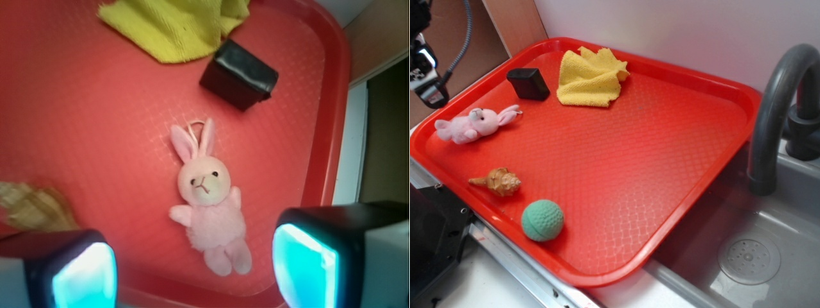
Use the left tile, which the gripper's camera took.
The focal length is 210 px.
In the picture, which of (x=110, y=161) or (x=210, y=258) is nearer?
(x=210, y=258)

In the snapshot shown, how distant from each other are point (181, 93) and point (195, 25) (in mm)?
61

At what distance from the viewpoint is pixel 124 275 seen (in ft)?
0.50

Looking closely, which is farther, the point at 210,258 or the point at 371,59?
the point at 371,59

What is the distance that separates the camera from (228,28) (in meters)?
0.18

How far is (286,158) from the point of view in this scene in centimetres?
18.7

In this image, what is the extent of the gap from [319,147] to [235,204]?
0.10 m

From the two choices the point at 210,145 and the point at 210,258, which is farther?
the point at 210,145

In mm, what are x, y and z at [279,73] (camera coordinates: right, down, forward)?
(80, -79, 196)

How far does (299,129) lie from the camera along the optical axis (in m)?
0.19

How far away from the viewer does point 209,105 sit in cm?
18.3

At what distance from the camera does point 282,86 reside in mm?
195

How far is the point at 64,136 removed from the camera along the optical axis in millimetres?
165

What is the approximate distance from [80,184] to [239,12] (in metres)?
0.20

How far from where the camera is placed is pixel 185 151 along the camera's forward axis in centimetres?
16.3

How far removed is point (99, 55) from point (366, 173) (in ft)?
0.89

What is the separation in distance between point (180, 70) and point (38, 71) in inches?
4.74

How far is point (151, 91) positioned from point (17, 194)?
0.12 metres

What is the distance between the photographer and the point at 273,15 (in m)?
0.20

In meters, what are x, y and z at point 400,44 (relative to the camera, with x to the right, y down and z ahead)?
(0.153, -0.084, 0.135)

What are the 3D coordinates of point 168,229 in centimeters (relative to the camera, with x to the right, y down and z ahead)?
(-2.1, 5.7, 16.7)
